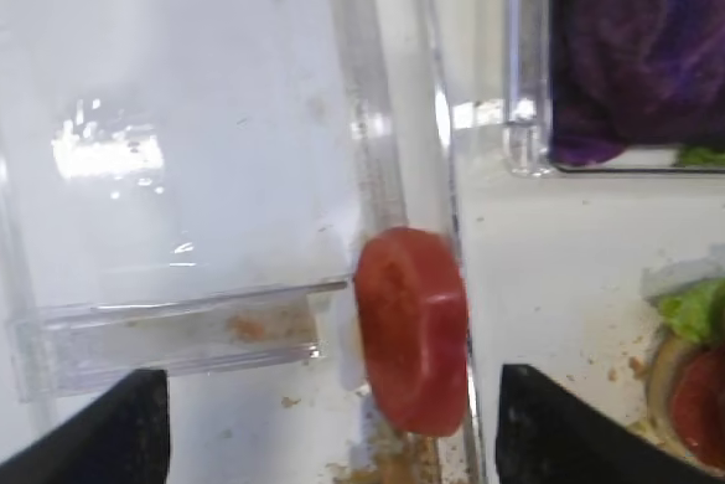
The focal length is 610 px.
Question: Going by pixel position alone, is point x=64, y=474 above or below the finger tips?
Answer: Below

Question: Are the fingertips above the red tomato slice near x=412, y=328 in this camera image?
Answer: No

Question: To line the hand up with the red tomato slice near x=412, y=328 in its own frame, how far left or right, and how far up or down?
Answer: 1.2 in right and 1.4 in down

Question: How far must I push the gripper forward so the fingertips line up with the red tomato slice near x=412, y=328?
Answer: About 4.1 in

